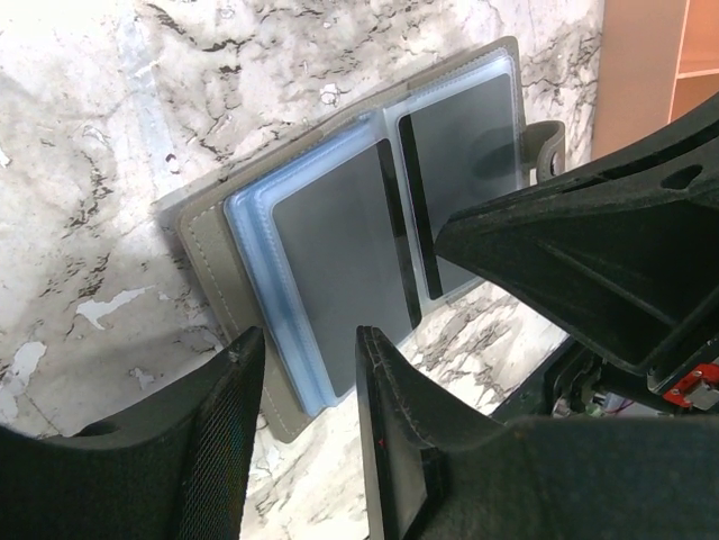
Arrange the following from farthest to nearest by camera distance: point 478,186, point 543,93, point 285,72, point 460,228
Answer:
point 543,93
point 478,186
point 460,228
point 285,72

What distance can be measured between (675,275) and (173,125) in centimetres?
15.1

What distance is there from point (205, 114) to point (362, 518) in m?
0.205

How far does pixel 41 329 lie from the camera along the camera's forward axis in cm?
11.8

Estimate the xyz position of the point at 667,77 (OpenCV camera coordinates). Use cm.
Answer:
(17.4, -10.9, 28.5)

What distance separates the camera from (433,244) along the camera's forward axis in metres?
0.206

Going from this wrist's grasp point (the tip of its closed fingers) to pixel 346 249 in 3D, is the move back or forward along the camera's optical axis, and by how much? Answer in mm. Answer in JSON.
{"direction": "forward", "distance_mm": 25}

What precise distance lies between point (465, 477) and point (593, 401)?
42.8cm

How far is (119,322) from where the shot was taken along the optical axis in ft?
0.434

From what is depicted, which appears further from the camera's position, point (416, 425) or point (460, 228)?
point (460, 228)

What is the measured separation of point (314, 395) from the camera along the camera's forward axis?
0.592 ft

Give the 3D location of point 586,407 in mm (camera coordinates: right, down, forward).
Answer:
(190, 116, 415)

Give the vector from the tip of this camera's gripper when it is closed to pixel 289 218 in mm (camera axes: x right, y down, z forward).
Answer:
(-7, -36, 3)

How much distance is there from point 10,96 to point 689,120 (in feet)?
0.594

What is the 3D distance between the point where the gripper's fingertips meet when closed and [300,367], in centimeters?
2.8

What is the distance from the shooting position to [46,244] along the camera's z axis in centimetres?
11.5

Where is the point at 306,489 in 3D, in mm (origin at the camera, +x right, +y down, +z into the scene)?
(-23, 94, 206)

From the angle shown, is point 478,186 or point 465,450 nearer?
point 465,450

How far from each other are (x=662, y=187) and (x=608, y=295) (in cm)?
4.4

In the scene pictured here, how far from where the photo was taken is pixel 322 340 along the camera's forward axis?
0.175 metres

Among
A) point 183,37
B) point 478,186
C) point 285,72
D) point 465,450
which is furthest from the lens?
point 478,186

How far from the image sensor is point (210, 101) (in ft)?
0.447

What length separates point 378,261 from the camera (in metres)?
0.186

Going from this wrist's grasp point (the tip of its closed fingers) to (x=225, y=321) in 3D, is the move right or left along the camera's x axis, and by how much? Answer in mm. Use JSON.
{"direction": "left", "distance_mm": 27}

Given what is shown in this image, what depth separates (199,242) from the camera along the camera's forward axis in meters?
0.138

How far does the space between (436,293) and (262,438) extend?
96 millimetres

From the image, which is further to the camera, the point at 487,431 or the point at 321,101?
the point at 321,101
